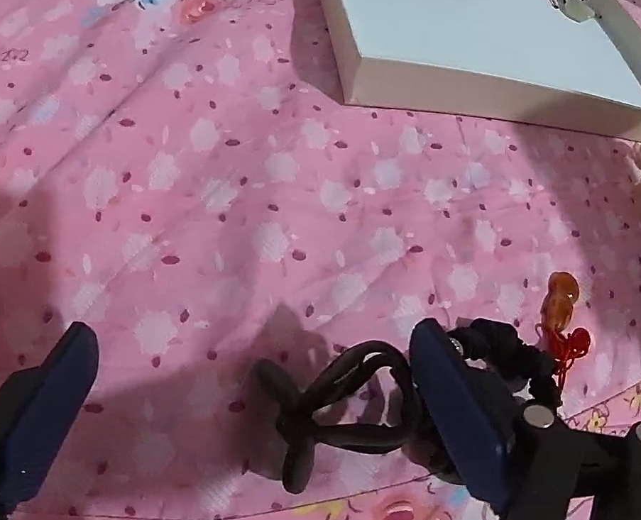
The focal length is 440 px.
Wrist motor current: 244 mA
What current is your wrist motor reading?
My wrist motor current reads 244 mA.
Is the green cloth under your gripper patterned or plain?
The cloth is pink rather than green, and it is patterned.
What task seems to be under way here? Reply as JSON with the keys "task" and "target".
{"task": "possibly picking up or moving a small item on the cloth", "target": "possibly the black looped item or the dark beaded string"}
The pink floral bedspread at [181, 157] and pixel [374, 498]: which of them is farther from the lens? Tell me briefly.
My answer is the pink floral bedspread at [181, 157].
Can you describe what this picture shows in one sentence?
A gripper with dark blue fingers is over a pink patterned cloth, with a black looped item and a dark beaded string with an amber-coloured charm near its right finger, and a pale box-like object at the top right.
